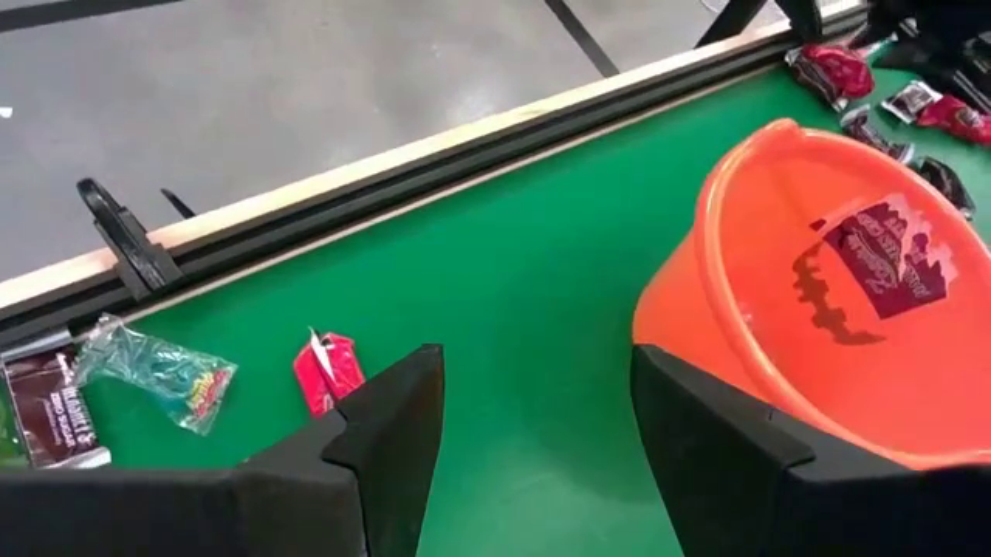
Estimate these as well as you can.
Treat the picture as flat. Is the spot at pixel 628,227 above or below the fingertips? above
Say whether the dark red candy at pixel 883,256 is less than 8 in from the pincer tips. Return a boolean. false
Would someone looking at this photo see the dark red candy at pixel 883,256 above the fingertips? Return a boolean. true
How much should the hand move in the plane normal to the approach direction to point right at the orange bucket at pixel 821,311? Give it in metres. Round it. right by 0.19 m and down by 0.07 m
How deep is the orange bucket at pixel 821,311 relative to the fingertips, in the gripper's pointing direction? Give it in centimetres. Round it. about 19 cm
